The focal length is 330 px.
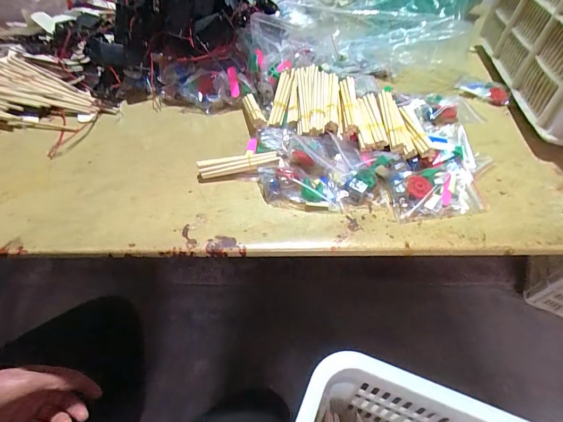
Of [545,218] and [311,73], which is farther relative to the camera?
[311,73]

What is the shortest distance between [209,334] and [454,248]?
0.86 m

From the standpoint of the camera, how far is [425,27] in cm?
56.0

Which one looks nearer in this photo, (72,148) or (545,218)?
(545,218)

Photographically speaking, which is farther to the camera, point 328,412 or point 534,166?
point 534,166

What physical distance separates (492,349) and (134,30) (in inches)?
51.43

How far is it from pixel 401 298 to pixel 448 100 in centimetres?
75.4

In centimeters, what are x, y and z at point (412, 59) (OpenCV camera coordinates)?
(26.6, -30.8, 66.1)

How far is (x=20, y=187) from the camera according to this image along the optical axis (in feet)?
1.37

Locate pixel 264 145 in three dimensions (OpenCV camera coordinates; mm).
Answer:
(-22, -89, 456)

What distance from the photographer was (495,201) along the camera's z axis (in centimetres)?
40.3

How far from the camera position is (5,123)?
506 millimetres

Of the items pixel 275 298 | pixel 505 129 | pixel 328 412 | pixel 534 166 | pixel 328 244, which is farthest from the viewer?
pixel 275 298

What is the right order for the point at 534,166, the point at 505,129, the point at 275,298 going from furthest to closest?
1. the point at 275,298
2. the point at 505,129
3. the point at 534,166

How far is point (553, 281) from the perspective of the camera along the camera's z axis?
37.10 inches

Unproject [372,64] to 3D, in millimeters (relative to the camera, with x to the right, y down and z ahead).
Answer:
(173, -277, 618)

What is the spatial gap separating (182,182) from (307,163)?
0.527 feet

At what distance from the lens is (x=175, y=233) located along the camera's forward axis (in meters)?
0.37

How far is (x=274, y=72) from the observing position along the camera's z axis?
1.697ft

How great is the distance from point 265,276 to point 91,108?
743 mm

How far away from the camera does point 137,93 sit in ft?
1.89

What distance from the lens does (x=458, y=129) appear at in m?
0.46

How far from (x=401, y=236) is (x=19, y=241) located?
0.40 m
